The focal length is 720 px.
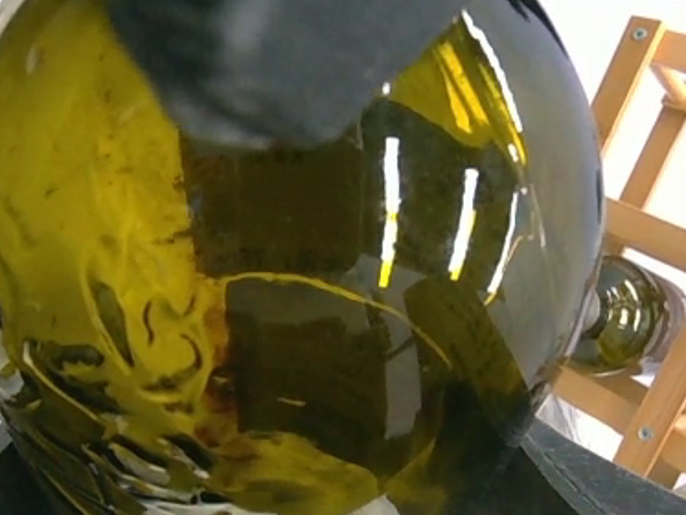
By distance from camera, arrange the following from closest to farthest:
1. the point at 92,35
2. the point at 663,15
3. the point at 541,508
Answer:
the point at 92,35, the point at 541,508, the point at 663,15

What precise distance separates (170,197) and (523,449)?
66 mm

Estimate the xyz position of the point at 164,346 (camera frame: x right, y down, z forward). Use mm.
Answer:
(-17, 8, 67)

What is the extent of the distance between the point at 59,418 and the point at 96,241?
0.063ft

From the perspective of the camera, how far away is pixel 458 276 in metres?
0.065

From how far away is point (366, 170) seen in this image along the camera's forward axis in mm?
62

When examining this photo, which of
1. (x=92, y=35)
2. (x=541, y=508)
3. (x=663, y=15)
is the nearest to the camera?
(x=92, y=35)

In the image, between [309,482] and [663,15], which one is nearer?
[309,482]

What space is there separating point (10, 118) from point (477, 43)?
4.3 centimetres

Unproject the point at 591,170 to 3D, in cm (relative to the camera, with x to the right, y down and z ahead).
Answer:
(2.5, -0.9, 7.4)

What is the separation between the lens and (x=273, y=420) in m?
0.067

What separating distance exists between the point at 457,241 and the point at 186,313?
25 mm

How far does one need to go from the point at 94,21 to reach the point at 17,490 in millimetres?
70

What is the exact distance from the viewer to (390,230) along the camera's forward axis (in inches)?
2.41

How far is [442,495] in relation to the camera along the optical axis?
78 millimetres

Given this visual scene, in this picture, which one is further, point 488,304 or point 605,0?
point 605,0

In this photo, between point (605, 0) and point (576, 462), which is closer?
point (576, 462)

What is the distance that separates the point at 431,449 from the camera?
7.1 centimetres

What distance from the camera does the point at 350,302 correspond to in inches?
2.60

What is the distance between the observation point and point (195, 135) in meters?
0.062

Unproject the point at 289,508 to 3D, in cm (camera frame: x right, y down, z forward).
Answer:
(-0.5, 2.5, 7.1)

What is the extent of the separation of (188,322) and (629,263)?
41.6 centimetres

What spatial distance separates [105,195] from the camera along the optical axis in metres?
0.064
